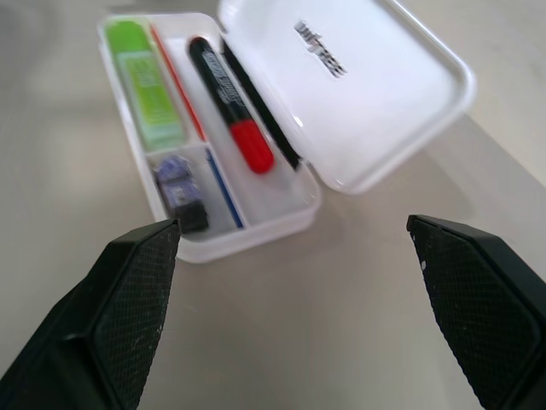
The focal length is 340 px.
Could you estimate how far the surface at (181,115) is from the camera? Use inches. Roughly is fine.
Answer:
about 8 inches
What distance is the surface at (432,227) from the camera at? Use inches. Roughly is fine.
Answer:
about 4 inches
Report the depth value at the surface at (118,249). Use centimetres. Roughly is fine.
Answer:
about 7 centimetres
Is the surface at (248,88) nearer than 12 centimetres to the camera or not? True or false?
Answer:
false
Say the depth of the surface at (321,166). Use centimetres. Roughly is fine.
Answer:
about 21 centimetres
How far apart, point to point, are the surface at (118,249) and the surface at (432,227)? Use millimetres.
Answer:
about 78 millimetres
